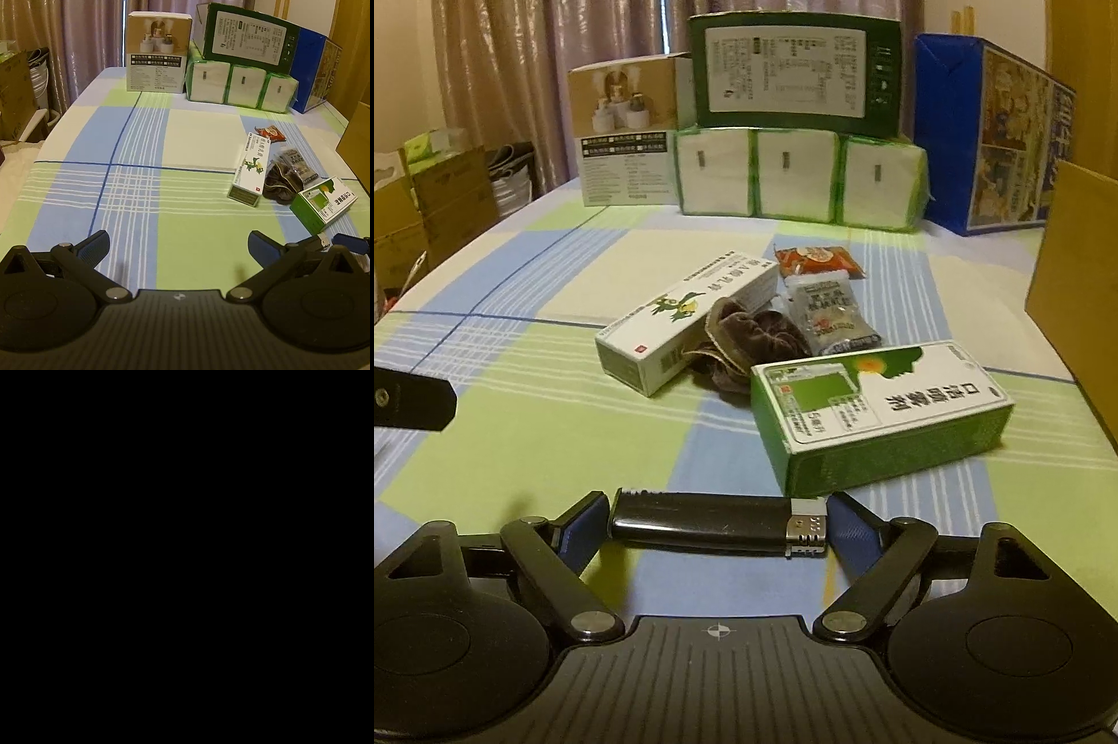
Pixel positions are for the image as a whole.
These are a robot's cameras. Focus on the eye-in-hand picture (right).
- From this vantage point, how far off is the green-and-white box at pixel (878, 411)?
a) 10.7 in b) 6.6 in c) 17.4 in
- b) 6.6 in
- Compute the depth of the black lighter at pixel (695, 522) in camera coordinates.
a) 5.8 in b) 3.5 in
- a) 5.8 in
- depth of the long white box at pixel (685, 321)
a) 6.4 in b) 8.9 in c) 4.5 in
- b) 8.9 in
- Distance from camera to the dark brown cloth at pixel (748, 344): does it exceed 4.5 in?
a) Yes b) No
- a) Yes
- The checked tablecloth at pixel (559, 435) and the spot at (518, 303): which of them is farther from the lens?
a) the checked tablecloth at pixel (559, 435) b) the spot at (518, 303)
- b) the spot at (518, 303)
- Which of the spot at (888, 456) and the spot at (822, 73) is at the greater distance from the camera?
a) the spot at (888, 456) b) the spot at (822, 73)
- b) the spot at (822, 73)
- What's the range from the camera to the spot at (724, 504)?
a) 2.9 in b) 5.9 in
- b) 5.9 in
